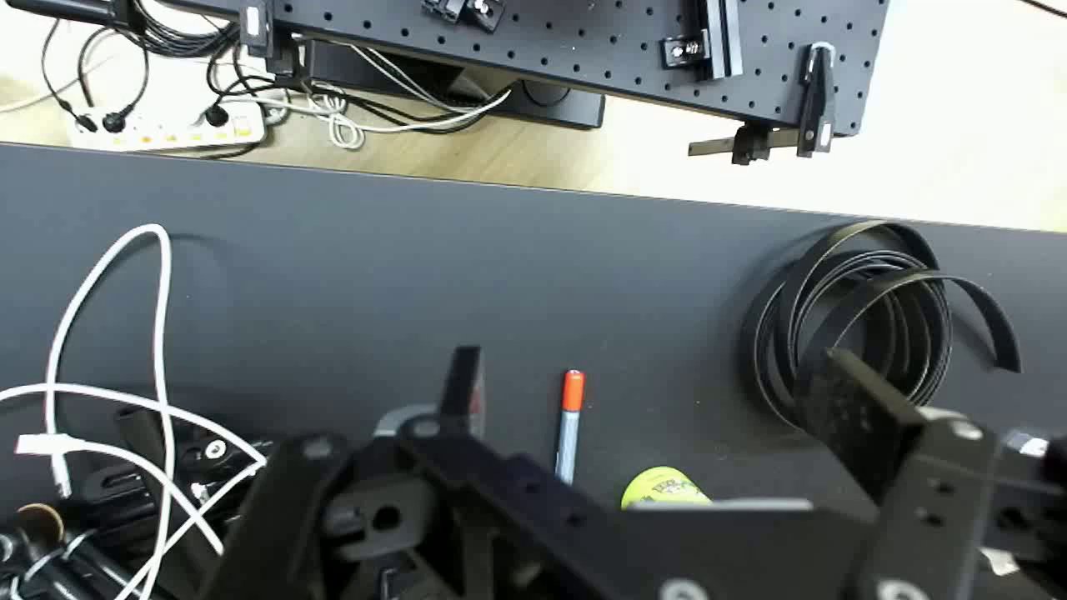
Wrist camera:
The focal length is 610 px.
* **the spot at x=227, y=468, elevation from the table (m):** 0.051
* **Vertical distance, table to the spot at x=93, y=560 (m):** 0.074
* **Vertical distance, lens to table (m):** 0.558
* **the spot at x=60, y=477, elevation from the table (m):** 0.036
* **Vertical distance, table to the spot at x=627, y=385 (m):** 0.000
